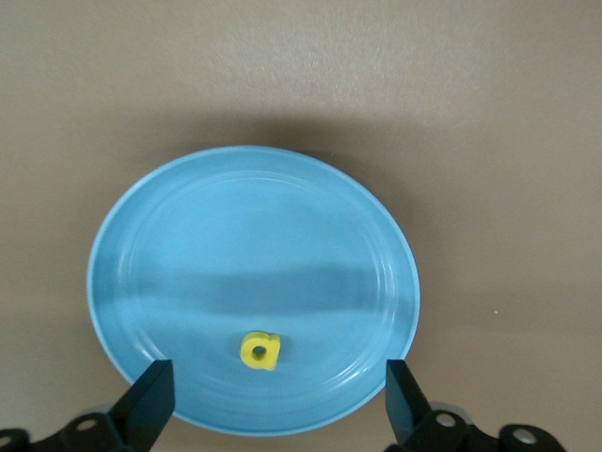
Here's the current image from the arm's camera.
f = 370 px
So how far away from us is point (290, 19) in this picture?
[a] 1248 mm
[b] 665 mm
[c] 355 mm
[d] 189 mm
d
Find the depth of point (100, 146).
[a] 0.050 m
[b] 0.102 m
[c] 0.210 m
c
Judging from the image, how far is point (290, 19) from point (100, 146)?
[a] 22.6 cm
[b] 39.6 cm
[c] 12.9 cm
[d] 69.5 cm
c
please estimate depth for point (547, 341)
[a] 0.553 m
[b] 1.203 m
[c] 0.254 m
c
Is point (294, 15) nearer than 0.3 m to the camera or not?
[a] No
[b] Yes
b
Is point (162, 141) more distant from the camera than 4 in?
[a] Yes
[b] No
a
